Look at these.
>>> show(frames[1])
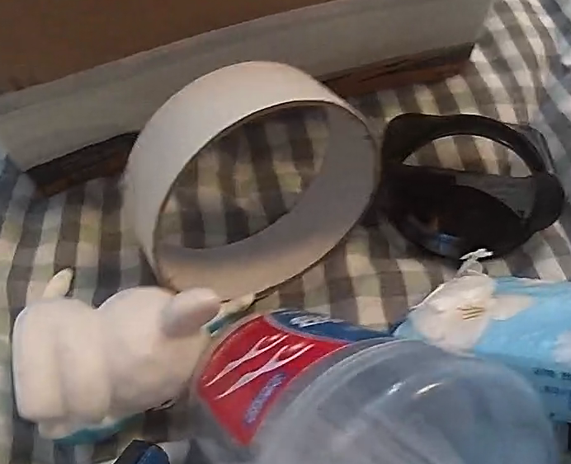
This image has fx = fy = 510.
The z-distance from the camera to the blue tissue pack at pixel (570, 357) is 0.10 m.
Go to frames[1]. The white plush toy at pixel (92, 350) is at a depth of 0.13 m.
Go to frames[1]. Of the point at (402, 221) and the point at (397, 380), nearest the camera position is the point at (397, 380).
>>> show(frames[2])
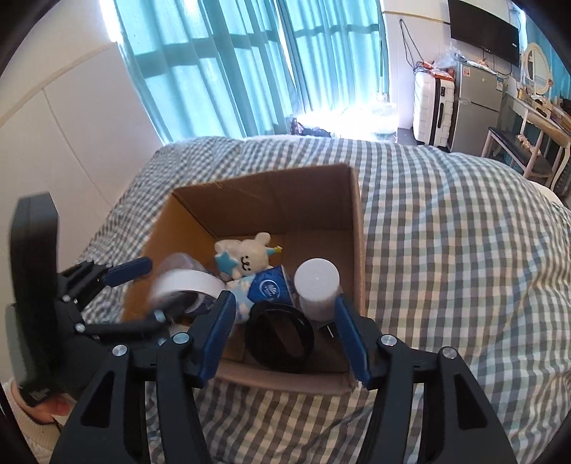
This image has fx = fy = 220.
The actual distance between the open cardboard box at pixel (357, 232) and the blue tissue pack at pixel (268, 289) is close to 0.12 m.
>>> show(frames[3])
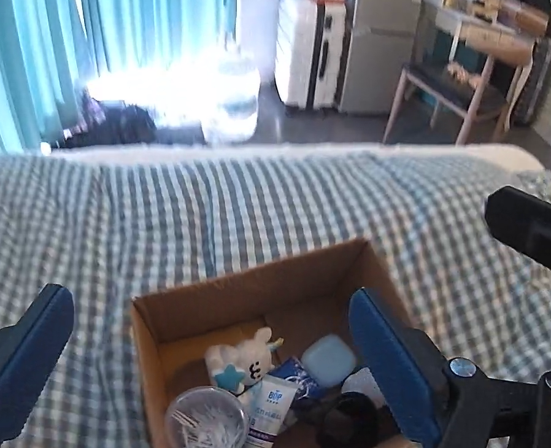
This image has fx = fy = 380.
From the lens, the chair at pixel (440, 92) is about 1.48 m away.
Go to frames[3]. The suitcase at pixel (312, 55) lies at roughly 1.75 m from the camera.
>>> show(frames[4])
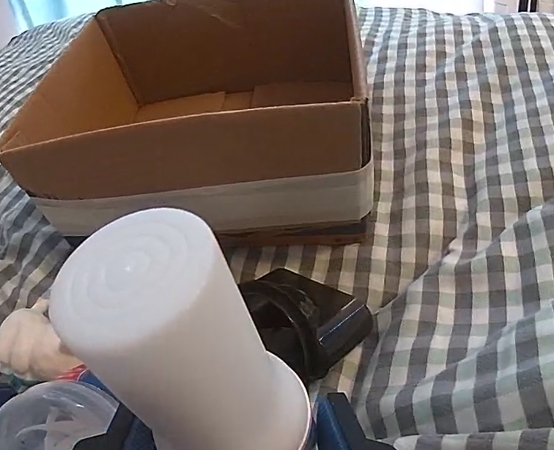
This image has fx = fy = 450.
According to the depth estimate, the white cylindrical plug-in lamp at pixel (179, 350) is 0.06 m from the camera.
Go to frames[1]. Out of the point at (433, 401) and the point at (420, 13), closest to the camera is the point at (433, 401).
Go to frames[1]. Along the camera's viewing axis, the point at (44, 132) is 0.18 m out.
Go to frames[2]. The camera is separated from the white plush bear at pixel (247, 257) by 0.25 m.
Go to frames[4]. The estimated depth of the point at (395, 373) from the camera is 0.20 m.
